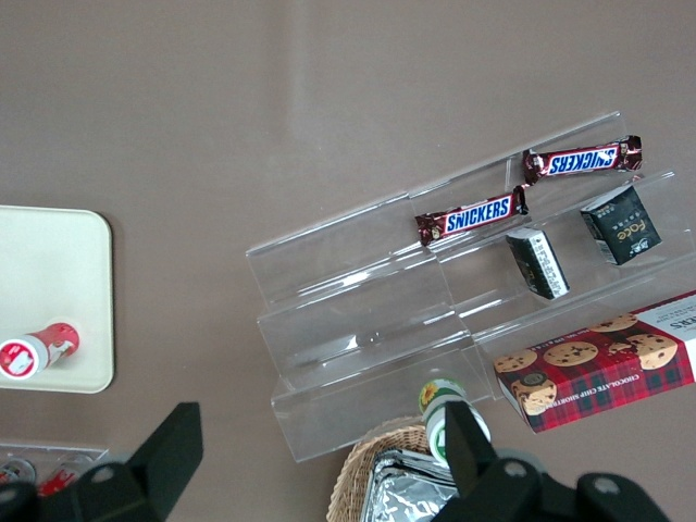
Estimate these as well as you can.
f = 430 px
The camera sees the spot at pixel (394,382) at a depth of 50.8cm.
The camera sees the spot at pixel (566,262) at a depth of 57.3cm.
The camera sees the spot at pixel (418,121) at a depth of 55.8cm.
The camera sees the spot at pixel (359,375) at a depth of 51.7cm.
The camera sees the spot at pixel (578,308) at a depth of 53.6cm.
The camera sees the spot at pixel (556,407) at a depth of 38.3cm.
